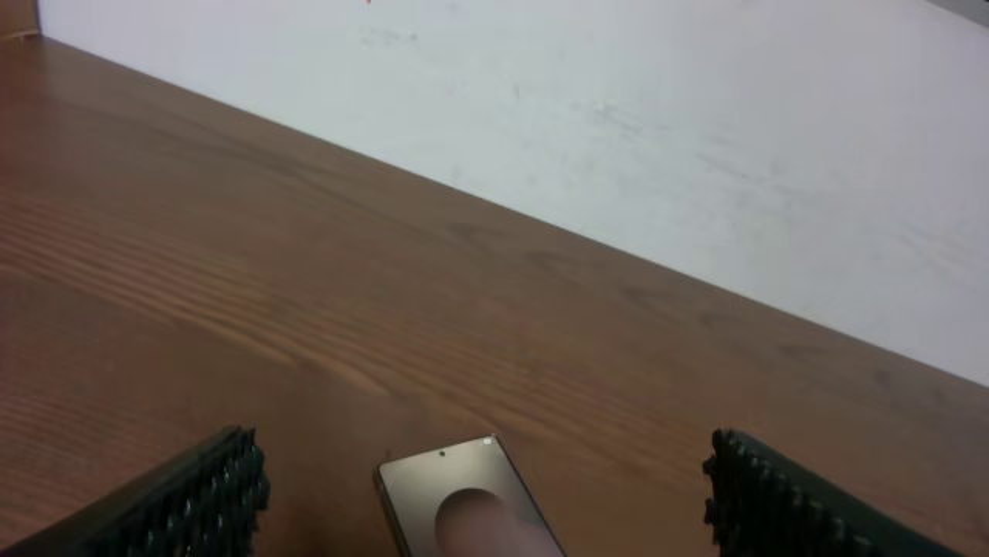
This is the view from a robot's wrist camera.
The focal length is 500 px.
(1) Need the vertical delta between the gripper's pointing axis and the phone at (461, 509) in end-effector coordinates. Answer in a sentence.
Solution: To line the gripper up with the phone at (461, 509) in its own frame, it must move 146 millimeters down.
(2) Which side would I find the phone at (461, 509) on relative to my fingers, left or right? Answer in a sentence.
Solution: The lateral correction needed for the phone at (461, 509) is to the left.
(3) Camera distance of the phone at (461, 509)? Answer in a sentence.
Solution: In camera coordinates, the phone at (461, 509) has a depth of 255 millimeters.
